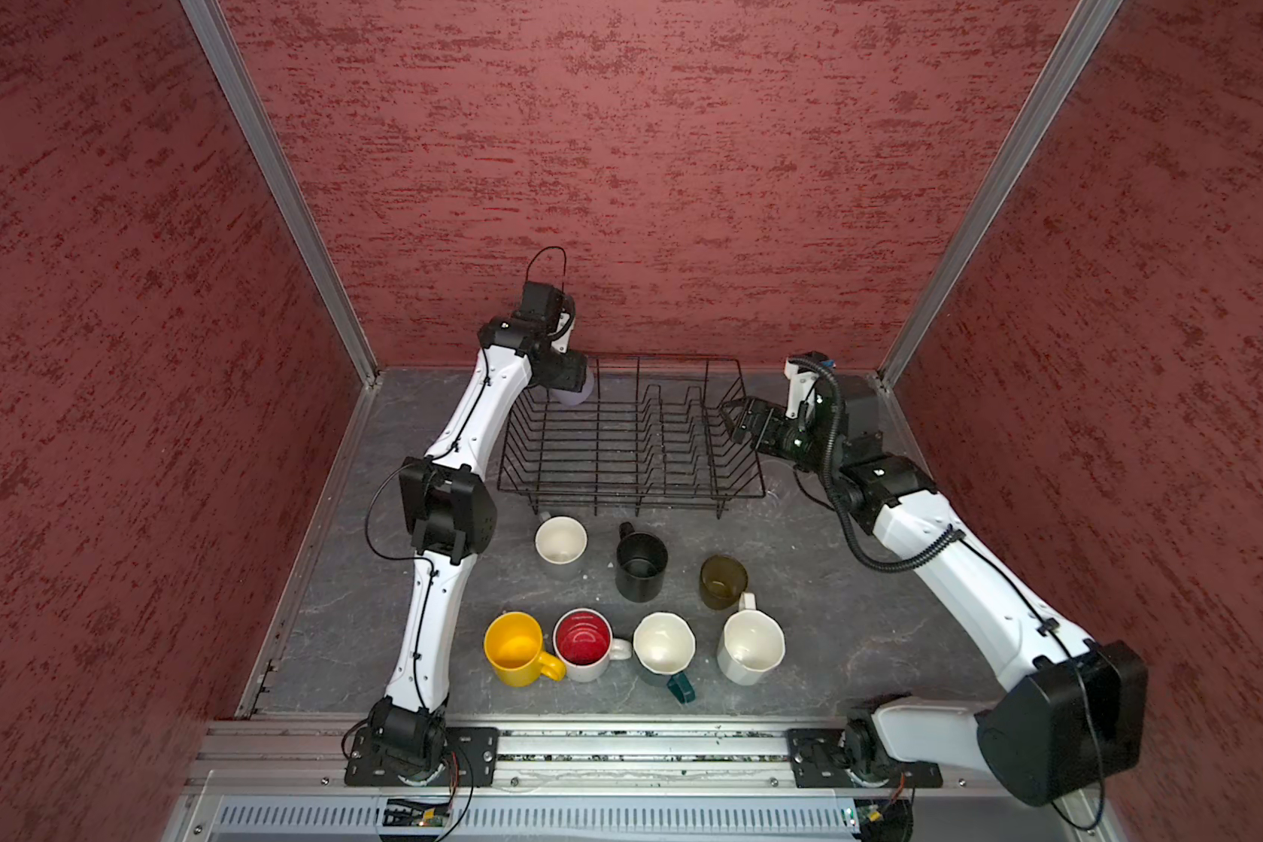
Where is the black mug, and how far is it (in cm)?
(641, 558), 91.3 cm
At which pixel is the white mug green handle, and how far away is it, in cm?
(665, 642), 82.5 cm
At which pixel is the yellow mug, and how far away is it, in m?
(514, 642), 0.840 m
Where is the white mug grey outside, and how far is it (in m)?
(558, 539), 0.909 m
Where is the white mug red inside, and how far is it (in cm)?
(584, 640), 85.6 cm
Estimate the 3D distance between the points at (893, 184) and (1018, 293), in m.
0.27
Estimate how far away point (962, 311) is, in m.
1.04
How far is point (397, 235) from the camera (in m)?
1.01
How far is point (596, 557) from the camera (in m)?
0.95
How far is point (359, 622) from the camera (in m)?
0.88
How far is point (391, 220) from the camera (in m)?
0.99
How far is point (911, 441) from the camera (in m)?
1.20
